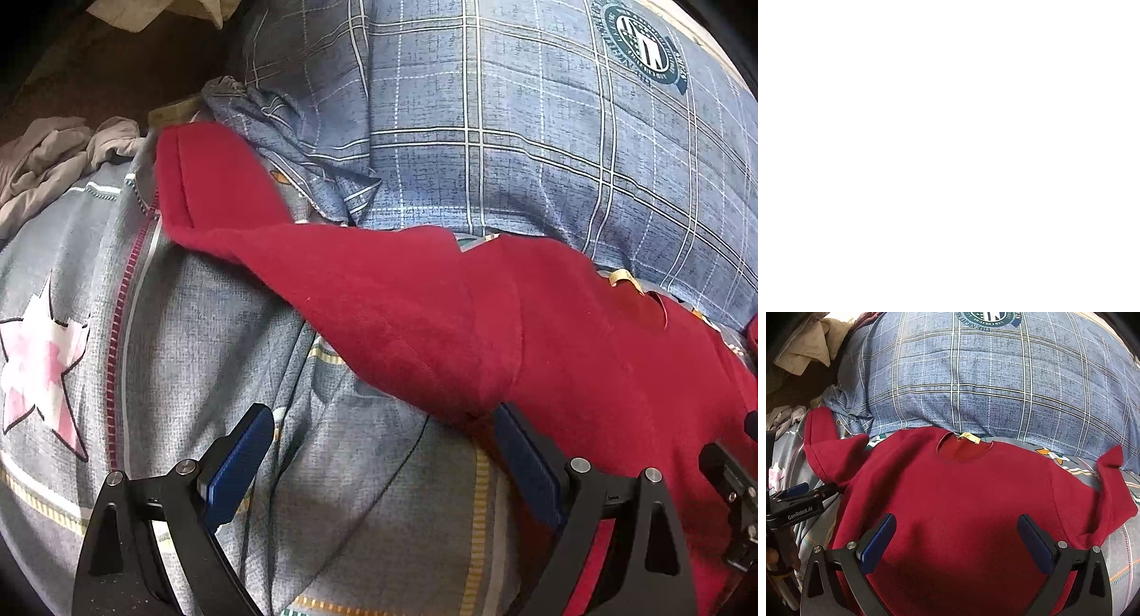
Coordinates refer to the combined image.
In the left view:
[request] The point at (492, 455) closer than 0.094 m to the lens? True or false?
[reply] False
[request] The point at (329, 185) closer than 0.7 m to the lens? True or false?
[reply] True
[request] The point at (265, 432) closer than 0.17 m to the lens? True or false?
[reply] True
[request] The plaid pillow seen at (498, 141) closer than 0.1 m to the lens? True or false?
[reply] False
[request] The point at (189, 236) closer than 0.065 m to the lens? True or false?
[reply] False
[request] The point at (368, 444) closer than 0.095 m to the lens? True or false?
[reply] False
